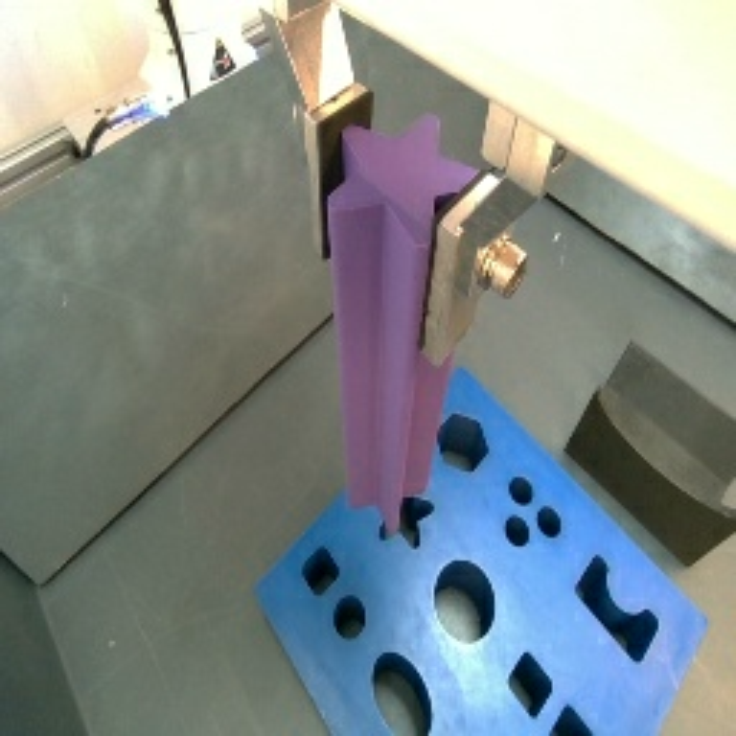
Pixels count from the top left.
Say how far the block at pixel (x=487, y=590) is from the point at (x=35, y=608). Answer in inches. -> 14.0 inches
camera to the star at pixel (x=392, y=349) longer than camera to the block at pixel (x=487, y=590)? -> Nope
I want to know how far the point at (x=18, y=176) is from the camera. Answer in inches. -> 25.9 inches
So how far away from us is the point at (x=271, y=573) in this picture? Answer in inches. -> 12.8 inches
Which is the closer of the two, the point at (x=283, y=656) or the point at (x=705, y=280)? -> The point at (x=283, y=656)
